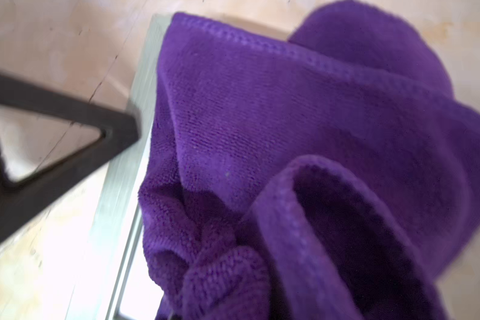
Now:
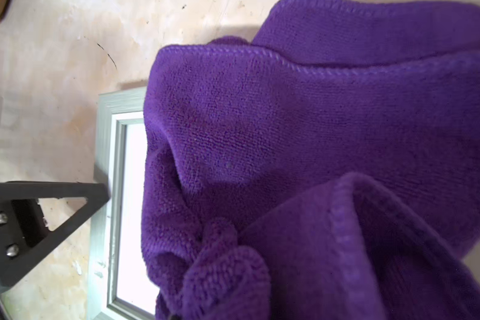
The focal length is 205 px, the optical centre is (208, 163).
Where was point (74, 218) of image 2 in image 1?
moved
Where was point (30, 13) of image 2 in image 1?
out of view
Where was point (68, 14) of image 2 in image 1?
out of view
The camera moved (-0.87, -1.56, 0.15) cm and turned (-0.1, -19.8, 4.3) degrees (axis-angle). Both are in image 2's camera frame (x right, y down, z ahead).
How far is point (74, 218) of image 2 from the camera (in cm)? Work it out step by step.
Same point in image 1: it moved, so can't triangulate
Depth ≈ 16.0 cm
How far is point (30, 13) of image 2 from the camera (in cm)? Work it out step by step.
Same point in image 1: out of view, so can't triangulate
Depth ≈ 32.0 cm
